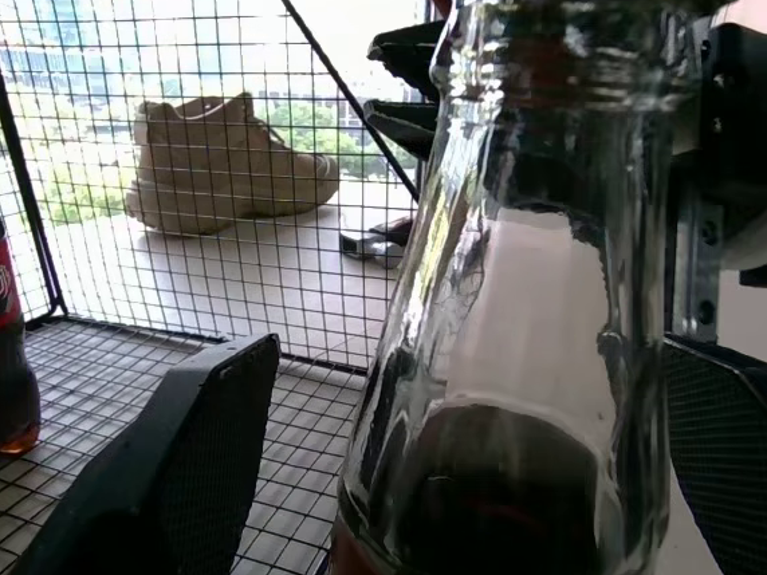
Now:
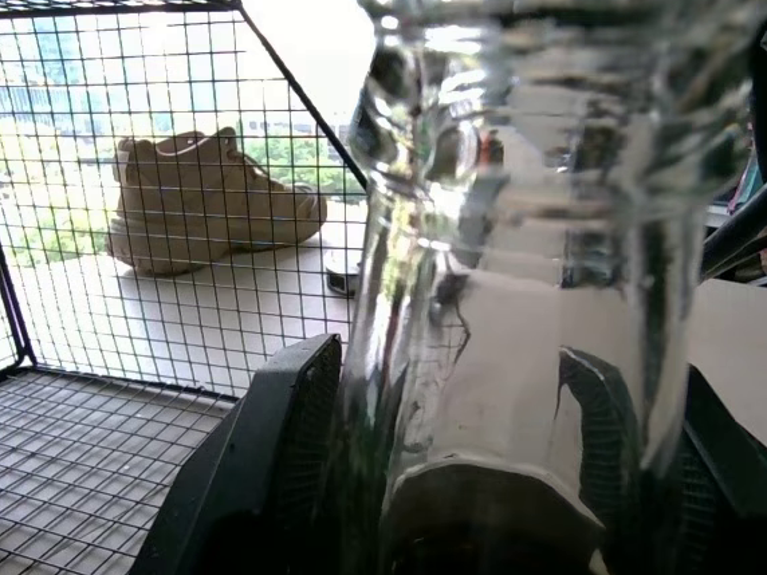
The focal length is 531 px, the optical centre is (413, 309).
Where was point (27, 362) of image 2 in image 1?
[59, 312]
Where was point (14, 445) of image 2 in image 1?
[53, 383]
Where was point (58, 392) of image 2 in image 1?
[90, 338]
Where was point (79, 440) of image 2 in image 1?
[113, 380]
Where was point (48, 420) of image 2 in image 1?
[83, 363]
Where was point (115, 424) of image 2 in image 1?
[145, 367]
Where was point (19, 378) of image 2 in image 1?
[53, 326]
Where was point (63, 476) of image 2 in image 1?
[101, 410]
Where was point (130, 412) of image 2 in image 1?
[158, 357]
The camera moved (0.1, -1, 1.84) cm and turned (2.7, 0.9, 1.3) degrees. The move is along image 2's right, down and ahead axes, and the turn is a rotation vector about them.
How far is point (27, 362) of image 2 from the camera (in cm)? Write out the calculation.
Match in image 1: (59, 312)
Lens distortion: too large to triangulate
Depth by eye: about 33.3 cm
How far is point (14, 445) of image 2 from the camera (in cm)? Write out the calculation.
Match in image 1: (53, 383)
Lens distortion: too large to triangulate
Depth by eye: about 25.7 cm
